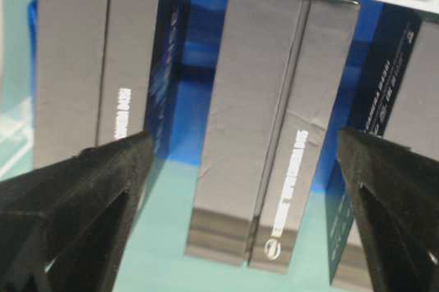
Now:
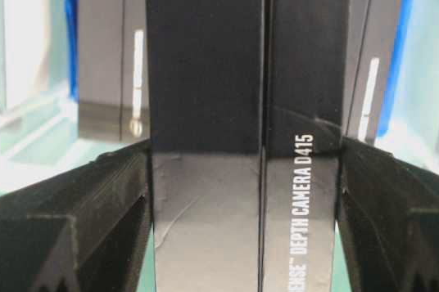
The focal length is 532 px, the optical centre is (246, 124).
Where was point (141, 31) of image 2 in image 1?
[127, 91]
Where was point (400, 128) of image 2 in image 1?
out of view
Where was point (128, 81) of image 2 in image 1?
hidden
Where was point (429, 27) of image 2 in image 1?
out of view
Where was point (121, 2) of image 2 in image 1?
[100, 48]
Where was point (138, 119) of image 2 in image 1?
hidden
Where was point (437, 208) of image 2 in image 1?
on the gripper
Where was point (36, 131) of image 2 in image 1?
out of view
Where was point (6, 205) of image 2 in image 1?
on the gripper
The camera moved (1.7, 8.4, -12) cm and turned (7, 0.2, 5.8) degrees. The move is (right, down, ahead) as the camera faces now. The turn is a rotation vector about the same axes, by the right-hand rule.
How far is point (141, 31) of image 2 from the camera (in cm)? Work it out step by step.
Match in image 1: (127, 91)
Lens distortion: small
With the camera's turn undone = (127, 91) rotated by (-7, -0.2, -5.8) degrees = (125, 168)
Parallax in y = 168 - 31 = 137 px
Pixels from centre = 168 - 124 = 44 px
Depth = (focal length · move down - pixels from centre · move ahead) / parallax = (532 · 8.4 - 44 · (-12)) / 137 = (4468.8 - (-528)) / 137 = 4996.8 / 137 = 36.5 cm
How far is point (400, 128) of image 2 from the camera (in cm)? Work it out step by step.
Match in image 1: out of view, so can't triangulate
Depth ≈ 41.7 cm
